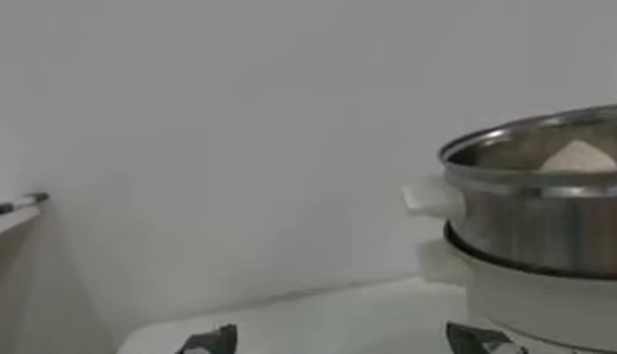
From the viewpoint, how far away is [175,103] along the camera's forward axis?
72.5 cm

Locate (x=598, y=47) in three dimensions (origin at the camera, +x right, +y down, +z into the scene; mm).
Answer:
(392, -174, 712)

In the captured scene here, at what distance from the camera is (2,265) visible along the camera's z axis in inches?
29.96

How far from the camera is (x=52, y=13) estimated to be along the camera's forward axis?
0.707 meters

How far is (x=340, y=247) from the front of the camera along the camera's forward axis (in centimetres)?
76.1

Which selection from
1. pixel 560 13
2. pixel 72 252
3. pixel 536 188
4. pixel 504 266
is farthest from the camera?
pixel 72 252

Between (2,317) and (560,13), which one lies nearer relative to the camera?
(560,13)

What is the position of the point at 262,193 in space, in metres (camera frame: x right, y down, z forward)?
(-0.065, 0.023, 0.746)

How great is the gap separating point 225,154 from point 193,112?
0.232 feet

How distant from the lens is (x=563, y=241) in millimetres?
341

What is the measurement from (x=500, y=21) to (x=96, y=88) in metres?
0.549

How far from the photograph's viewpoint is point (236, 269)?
2.508 feet

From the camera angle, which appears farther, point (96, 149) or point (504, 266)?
point (96, 149)

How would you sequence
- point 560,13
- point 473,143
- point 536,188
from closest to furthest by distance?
point 536,188, point 473,143, point 560,13

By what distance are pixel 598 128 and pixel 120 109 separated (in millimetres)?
590

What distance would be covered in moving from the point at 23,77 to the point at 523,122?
2.093ft

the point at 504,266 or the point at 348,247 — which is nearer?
the point at 504,266

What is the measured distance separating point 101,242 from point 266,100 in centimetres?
31.4

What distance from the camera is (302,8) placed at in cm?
70.5

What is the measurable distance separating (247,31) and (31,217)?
38.1 centimetres

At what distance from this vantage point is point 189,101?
2.378 feet

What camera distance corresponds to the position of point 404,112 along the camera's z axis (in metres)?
0.728

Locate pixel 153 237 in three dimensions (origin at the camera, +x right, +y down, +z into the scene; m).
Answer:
(-0.223, 0.088, 0.755)
